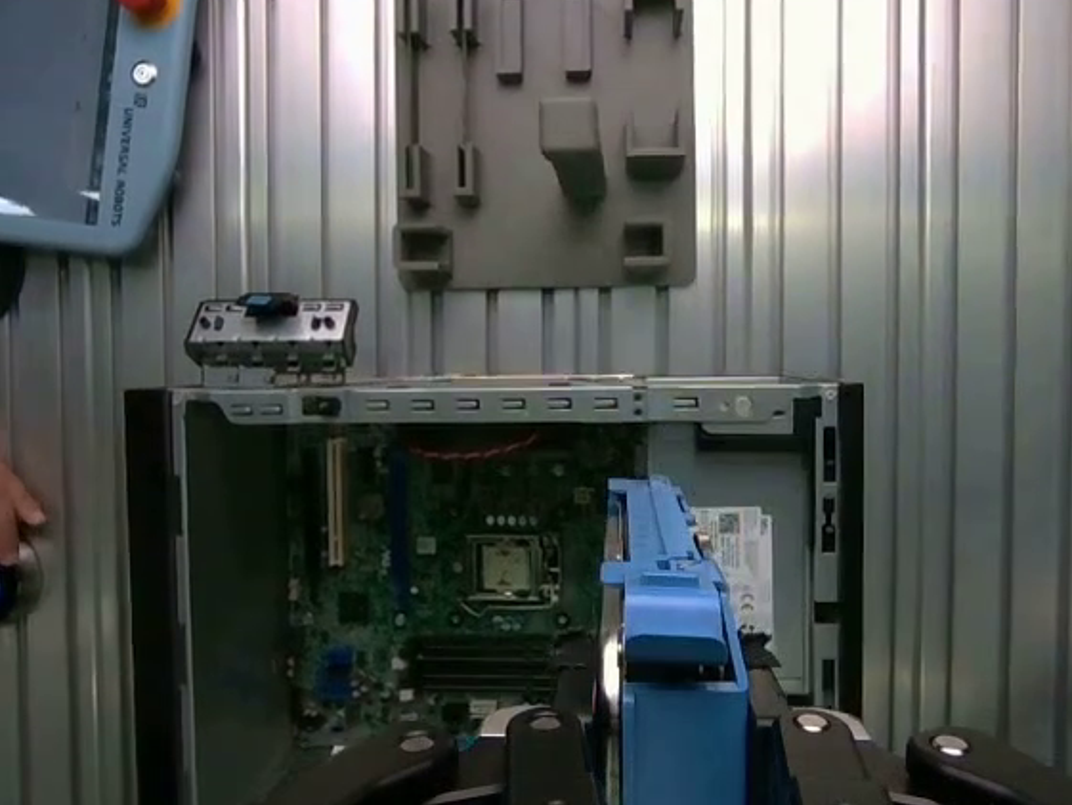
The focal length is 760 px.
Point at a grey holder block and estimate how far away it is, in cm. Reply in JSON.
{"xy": [572, 207], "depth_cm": 52.0}
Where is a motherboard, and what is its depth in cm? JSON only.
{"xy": [448, 542], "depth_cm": 51.8}
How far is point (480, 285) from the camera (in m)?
0.525
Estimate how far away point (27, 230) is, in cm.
51.1
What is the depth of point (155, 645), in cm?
37.2
